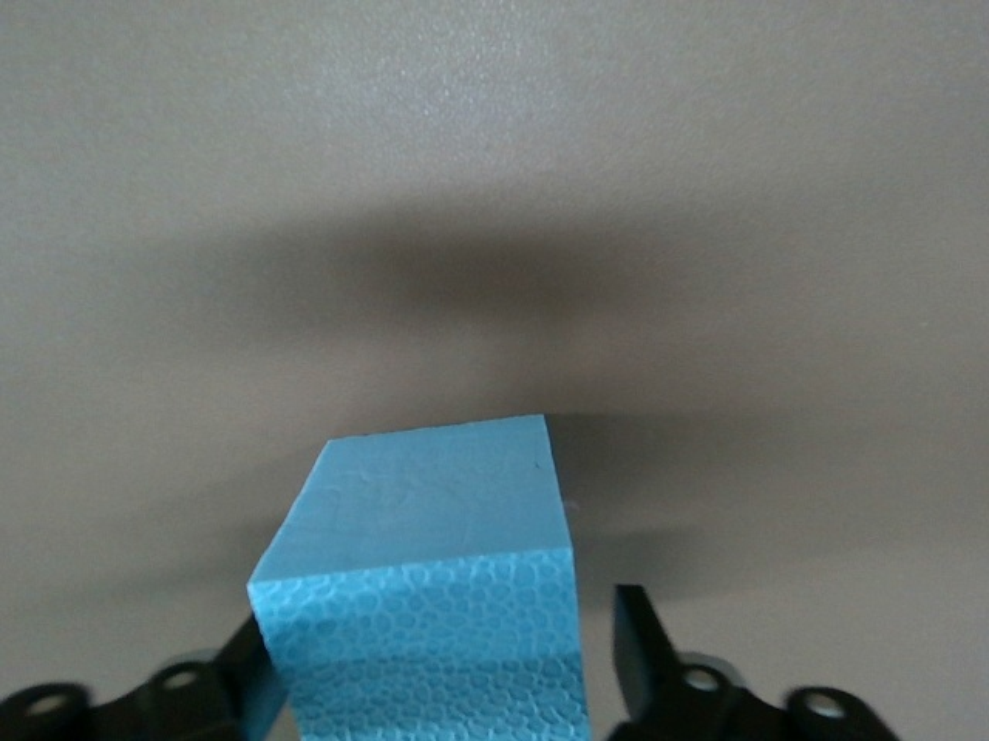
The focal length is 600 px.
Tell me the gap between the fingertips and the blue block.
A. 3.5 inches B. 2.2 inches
B
